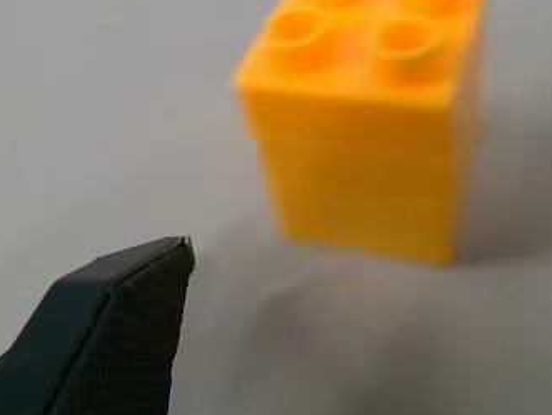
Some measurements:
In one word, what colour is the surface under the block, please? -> Grey
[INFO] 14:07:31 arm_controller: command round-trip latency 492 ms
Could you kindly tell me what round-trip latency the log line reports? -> The log reports a round-trip latency of 492 ms.
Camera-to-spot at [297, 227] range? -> 11.1 cm.
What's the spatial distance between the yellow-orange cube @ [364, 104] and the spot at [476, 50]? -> 2.5 cm.
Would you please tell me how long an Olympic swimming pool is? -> 50 metres
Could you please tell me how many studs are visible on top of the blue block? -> The block with studs is actually yellow-orange, not blue.
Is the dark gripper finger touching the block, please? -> No, there is a clear gap between the finger and the block.
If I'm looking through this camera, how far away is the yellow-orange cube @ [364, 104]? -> 8.7 cm.
